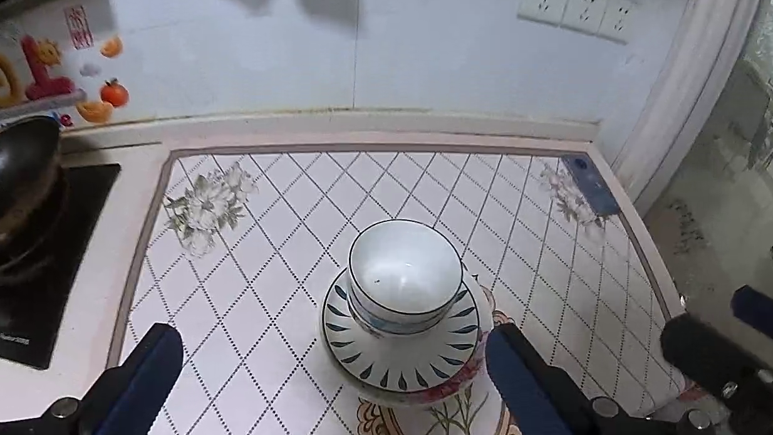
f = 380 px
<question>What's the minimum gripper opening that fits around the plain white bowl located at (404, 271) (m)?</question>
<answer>0.115</answer>
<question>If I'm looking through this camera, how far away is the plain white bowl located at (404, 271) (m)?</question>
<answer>0.411</answer>
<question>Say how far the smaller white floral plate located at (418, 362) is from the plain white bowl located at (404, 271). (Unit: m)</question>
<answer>0.106</answer>
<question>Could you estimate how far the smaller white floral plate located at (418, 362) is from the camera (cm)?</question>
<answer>40.3</answer>
